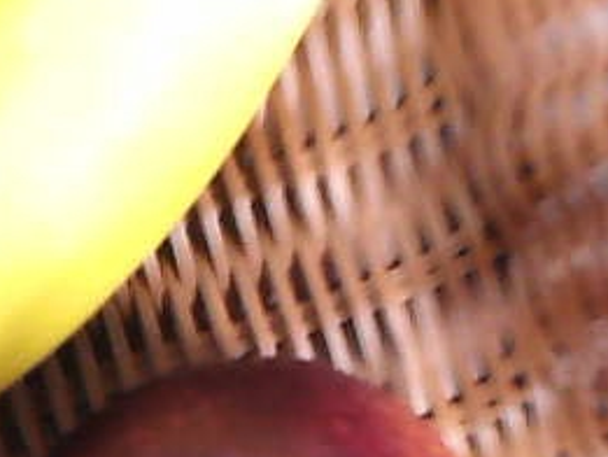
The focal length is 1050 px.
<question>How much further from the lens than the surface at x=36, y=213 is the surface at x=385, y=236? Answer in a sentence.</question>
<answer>With the surface at x=36, y=213 set to zero depth, the surface at x=385, y=236 sits at 2.0 in.</answer>
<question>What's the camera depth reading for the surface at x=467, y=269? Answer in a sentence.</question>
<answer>From the viewpoint of this photo, the surface at x=467, y=269 is 6.6 in away.</answer>
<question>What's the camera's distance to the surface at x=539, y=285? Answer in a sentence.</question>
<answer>The surface at x=539, y=285 appears at a camera distance of 6.5 in.</answer>
